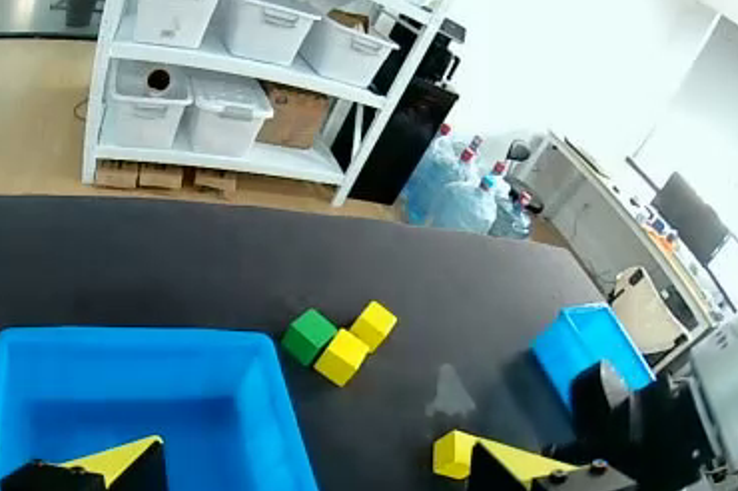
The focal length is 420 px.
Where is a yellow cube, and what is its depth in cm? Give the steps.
Position in the image: (344, 354)
Edge pixels: (327, 378), (357, 338)
Apparent size = sqrt((357 - 327)**2 + (378 - 338)**2) = 50 px
True size ~ 4.1 cm
Distance = focal length * true size / apparent size = 420 * 4.1 / 50 = 34.4 cm
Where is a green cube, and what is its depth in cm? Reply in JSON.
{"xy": [312, 332], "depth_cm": 33.9}
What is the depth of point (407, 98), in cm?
164.4
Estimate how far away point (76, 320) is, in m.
0.286
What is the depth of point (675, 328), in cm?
142.6
